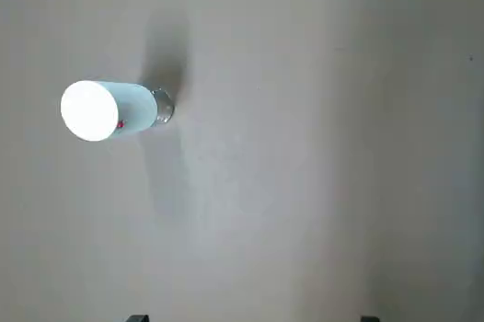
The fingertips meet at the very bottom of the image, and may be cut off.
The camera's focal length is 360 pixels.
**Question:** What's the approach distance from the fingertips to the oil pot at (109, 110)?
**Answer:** 215 mm.

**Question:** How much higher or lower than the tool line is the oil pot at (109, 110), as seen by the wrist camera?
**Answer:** Up by 120 mm.

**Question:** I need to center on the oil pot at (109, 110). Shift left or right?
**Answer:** Left.

